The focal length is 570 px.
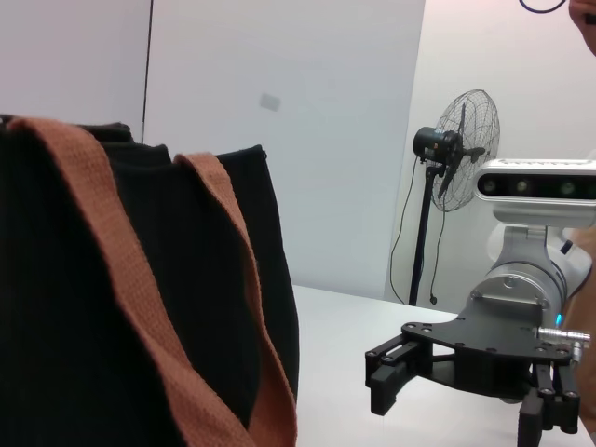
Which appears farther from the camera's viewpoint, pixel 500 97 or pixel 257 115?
pixel 500 97

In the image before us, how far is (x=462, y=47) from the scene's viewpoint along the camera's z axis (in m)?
2.875

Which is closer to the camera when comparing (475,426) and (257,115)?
(475,426)

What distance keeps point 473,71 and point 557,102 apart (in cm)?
44.1

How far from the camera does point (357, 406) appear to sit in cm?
48.7

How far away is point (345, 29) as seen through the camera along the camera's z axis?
778 millimetres

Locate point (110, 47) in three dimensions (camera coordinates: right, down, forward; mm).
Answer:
(-238, -234, 751)

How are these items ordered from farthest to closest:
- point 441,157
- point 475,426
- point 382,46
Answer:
point 441,157, point 382,46, point 475,426

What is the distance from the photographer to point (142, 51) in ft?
2.719

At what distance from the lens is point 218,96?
2.723 feet

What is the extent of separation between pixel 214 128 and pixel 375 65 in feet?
0.815

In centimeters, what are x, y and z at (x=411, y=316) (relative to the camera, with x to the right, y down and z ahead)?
(15.7, 11.9, 74.9)

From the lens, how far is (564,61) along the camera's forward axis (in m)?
2.811

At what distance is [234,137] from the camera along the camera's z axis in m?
0.836

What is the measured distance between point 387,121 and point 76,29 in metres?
0.414

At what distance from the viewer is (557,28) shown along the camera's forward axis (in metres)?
2.793

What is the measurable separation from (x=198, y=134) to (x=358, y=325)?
0.370m

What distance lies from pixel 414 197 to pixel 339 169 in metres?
2.355

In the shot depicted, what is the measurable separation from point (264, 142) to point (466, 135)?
7.664 ft

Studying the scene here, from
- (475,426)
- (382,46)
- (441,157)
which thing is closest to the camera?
(475,426)

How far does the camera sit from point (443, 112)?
2.952 meters

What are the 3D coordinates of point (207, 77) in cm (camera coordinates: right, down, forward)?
(-12.3, -21.6, 82.8)

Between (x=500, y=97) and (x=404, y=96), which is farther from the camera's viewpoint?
(x=500, y=97)
